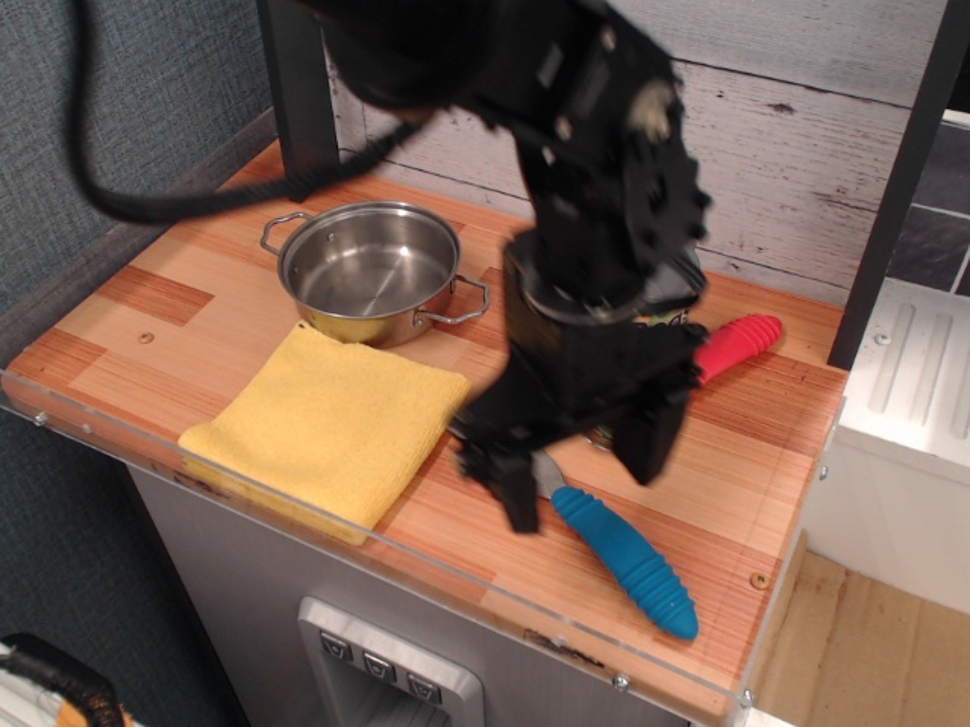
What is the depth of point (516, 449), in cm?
32.5
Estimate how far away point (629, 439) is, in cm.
37.4
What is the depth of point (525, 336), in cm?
32.9
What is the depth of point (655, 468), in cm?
36.7
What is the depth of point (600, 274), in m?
0.276
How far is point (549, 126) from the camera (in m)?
0.217
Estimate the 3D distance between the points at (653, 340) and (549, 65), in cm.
15.1
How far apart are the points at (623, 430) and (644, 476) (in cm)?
2.0
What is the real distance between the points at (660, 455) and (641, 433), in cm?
1.1
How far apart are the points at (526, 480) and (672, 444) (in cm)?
6.5
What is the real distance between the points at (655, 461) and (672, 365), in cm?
4.1
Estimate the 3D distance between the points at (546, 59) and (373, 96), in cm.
4.4
